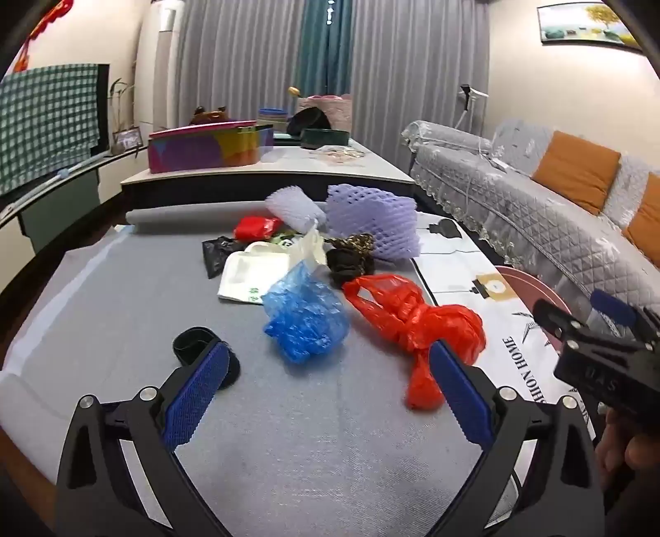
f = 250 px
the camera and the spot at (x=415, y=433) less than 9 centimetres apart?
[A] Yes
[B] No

B

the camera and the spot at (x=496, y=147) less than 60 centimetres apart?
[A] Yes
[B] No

B

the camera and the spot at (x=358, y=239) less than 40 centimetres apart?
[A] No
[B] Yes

B

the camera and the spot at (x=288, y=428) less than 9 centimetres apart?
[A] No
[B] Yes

A

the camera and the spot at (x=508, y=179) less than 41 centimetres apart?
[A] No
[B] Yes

A

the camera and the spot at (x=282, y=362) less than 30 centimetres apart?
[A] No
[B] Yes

B

